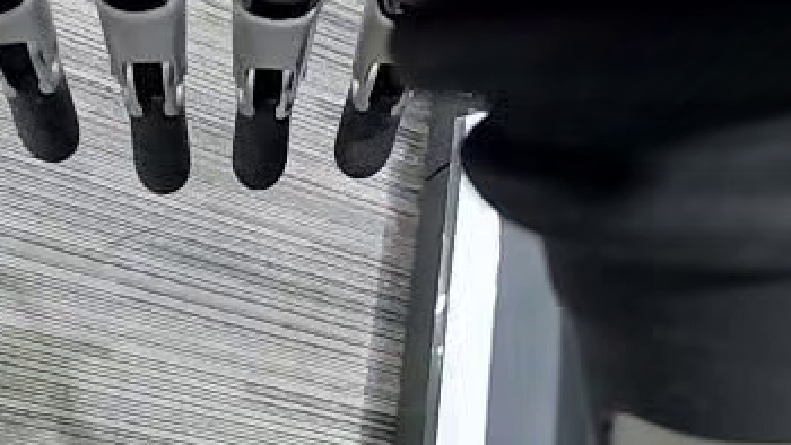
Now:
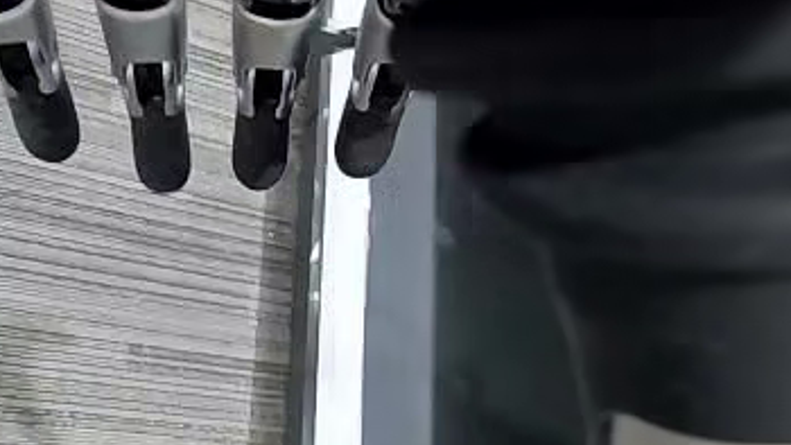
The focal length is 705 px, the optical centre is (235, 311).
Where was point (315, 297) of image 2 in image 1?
[438, 351]
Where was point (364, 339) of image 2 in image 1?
[488, 398]
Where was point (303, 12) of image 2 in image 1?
on the gripper
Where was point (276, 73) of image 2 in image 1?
on the gripper
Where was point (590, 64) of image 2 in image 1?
on the gripper
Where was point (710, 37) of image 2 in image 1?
on the gripper
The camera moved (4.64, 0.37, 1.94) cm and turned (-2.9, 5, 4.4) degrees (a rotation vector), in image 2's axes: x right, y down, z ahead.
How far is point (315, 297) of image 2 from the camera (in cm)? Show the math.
Same point in image 1: (438, 351)
Lens distortion: small
Without the rotation = (438, 351) rotated by (2.9, -5, -4.4) degrees = (374, 302)
Disparity in x = 374 − 315 = 59 px
Pixels from centre = 374 − 235 = 139 px
Depth = (focal length × move right − pixels from centre × move ahead) ÷ disparity = (705 × 4.64 − 139 × 1.94) ÷ 59 = (3271.2 − 269.66) ÷ 59 = 3001.54 ÷ 59 = 50.9 cm
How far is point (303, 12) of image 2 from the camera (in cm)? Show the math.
Same point in image 1: it moves with the camera, so can't triangulate
Depth ≈ 13.9 cm
